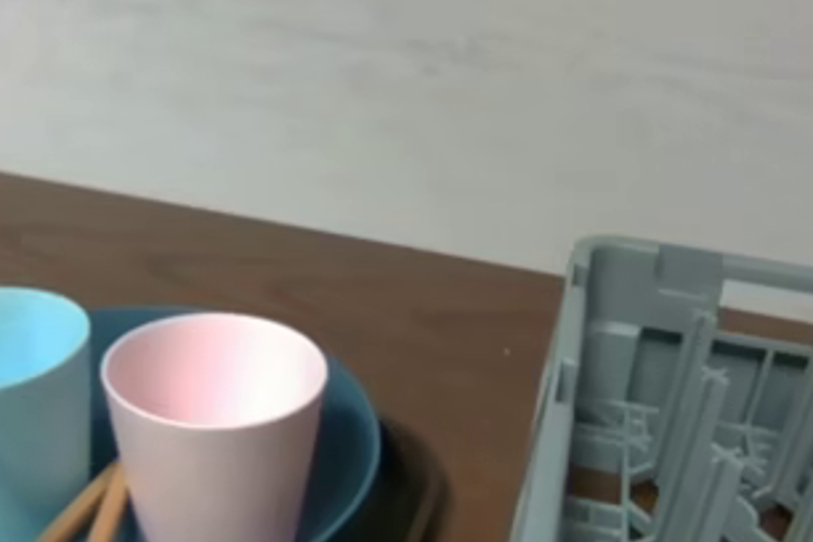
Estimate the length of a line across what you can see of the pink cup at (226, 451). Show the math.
Actual size ≈ 6.0 cm
Edges: (123, 451), (312, 451)
Apparent size = 312 - 123 = 189 px
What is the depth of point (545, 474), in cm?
23.7
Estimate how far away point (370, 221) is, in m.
0.625
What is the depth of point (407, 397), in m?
0.453
